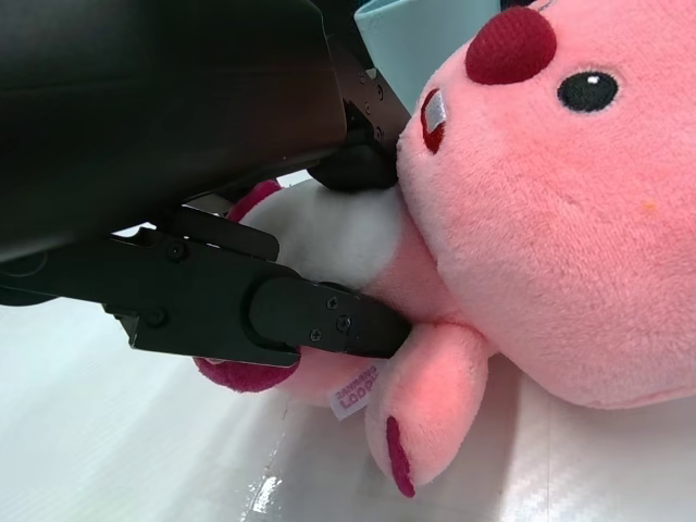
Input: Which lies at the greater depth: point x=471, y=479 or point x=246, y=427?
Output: My answer is point x=246, y=427.
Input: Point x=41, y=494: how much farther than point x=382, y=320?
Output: 7.1 cm behind.
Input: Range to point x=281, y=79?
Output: The camera is 7.5 cm from point x=281, y=79.
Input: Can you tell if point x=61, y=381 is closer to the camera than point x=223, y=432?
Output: no
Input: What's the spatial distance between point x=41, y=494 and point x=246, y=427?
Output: Approximately 10.0 cm.
